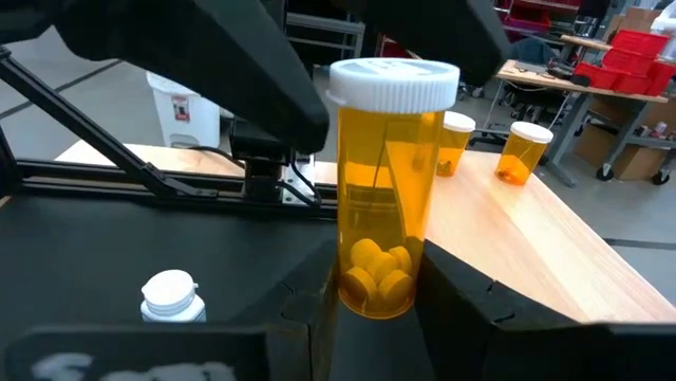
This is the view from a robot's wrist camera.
Q1. What distance separates the surface at column 236, row 252 from the camera (inches)? Reply in plain English.
A1. The camera is separated from the surface at column 236, row 252 by 17.8 inches.

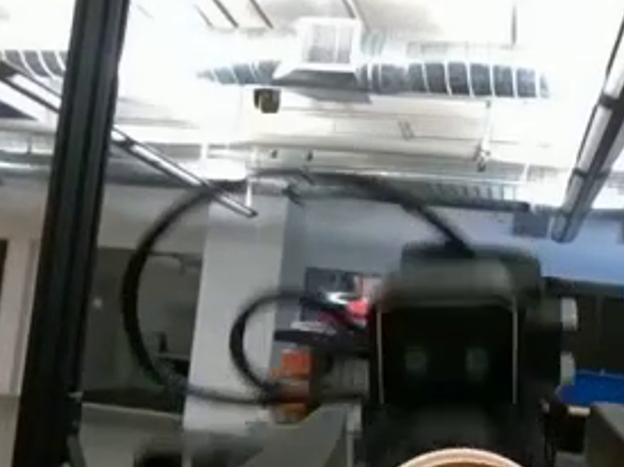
Q2. What distance separates the surface at column 14, row 28 from the camera (inches)? Reply in plain English.
A2. The camera is separated from the surface at column 14, row 28 by 173.1 inches.

